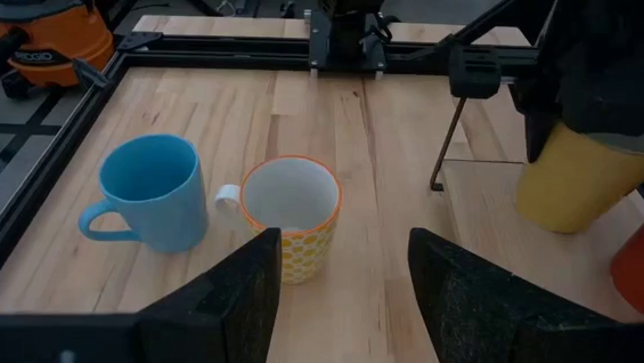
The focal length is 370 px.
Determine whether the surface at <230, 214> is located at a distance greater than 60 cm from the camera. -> No.
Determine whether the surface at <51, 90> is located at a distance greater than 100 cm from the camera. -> Yes.
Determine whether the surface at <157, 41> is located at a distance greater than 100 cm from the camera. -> No.
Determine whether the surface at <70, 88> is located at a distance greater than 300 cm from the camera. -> No.
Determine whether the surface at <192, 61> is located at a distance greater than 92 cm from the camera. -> No.
